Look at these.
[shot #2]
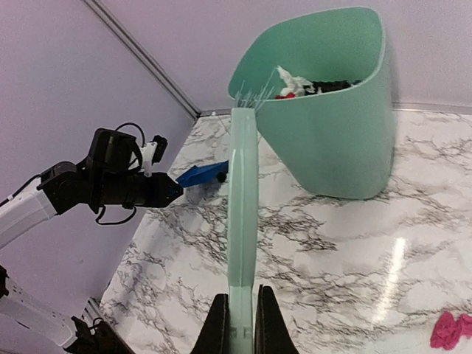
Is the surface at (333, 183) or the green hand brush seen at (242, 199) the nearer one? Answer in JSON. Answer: {"answer": "green hand brush seen at (242, 199)"}
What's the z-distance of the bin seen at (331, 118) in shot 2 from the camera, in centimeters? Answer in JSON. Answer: {"answer_cm": 24.9}
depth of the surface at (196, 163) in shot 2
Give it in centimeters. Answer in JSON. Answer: {"answer_cm": 72.1}
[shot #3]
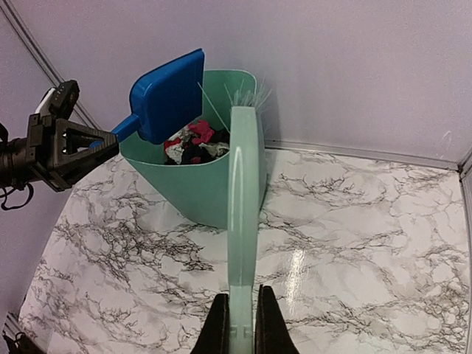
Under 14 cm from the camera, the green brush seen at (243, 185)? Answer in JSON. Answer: {"answer": true}
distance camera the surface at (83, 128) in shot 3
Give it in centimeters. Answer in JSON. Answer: {"answer_cm": 26.9}
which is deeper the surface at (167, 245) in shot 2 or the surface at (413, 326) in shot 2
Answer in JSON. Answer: {"answer": "surface at (167, 245) in shot 2"}
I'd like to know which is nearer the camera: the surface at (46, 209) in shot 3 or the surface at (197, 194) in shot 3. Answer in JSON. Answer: {"answer": "surface at (197, 194) in shot 3"}
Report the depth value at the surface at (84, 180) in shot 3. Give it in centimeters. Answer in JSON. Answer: {"answer_cm": 73.8}
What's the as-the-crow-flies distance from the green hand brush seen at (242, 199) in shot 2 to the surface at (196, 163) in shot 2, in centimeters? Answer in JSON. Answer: {"answer_cm": 65.3}
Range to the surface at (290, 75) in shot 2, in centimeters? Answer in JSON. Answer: {"answer_cm": 42.3}
